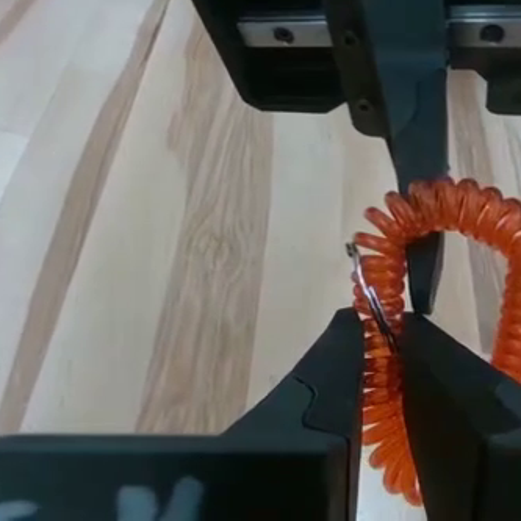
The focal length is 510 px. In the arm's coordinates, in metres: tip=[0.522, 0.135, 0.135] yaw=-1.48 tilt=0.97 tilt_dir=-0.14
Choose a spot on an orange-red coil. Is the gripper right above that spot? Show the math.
Orange-red coil: pixel (449, 207)
Spot straight below the gripper: (381, 329)
Offset right in the picture: about 0.005 m
Offset up in the picture: about 0.018 m
Picture right, in the arm's axes = (cos(yaw), sin(yaw)) = (cos(-1.48), sin(-1.48)) = (0.091, -0.996)
Picture up, in the arm's axes = (-sin(yaw), cos(yaw)) = (0.996, 0.091)
Move = offset right * picture right + offset up * picture up = 0.005 * (0.091, -0.996) + 0.018 * (0.996, 0.091) = (0.018, -0.003) m
New position = tip + move = (0.522, 0.135) + (0.018, -0.003) = (0.540, 0.132) m
Distance to move = sqrt(0.018^2 + (-0.003)^2) = 0.018 m
Lined up (within 0.02 m)? 0.018 < 0.02, so yes
